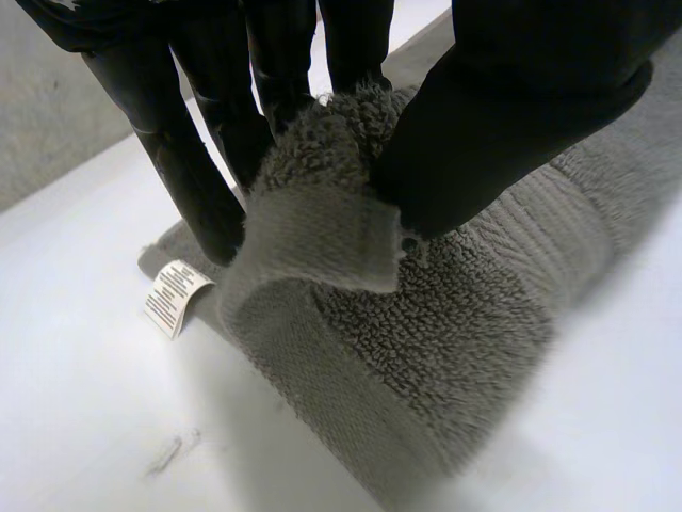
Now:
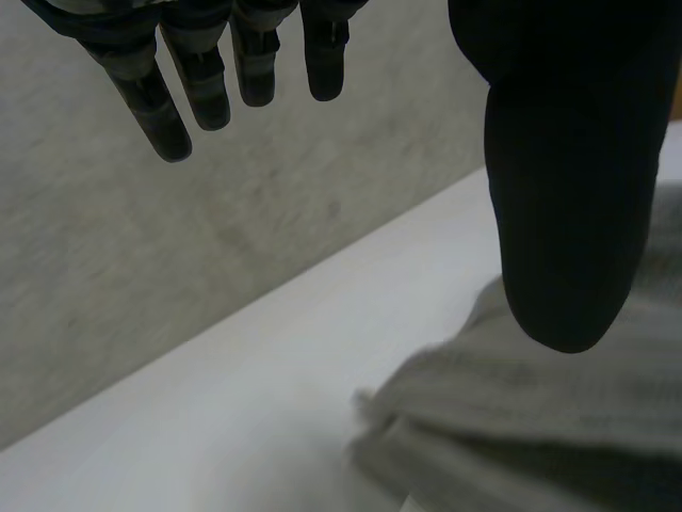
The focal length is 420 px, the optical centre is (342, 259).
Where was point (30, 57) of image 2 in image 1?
out of view
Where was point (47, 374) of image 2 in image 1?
[44, 135]
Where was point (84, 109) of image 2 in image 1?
out of view
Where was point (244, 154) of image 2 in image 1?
out of view
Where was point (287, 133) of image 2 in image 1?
out of view
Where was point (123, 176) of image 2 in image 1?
out of view
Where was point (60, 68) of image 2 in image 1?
out of view
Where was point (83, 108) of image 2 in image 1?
out of view
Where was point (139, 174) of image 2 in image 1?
out of view
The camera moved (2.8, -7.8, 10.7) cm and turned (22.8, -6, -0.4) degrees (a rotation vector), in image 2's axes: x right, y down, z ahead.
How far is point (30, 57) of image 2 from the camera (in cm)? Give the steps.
Same point in image 1: out of view, so can't triangulate
Depth by eye ≈ 50.5 cm
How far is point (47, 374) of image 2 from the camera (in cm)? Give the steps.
Same point in image 1: (44, 135)
Lens distortion: small
Without the rotation = (44, 135) rotated by (-22.8, 6, 0.4) degrees = (115, 306)
Shift in x = 115 - 47 = 68 px
Pixels from centre = 115 - 342 = -227 px
Depth = (focal length × move right - pixels from centre × move ahead) / shift = (420 × 2.8 - (-227) × 10.7) / 68 = (1176 - (-2428.9)) / 68 = 3604.9 / 68 = 53.0 cm
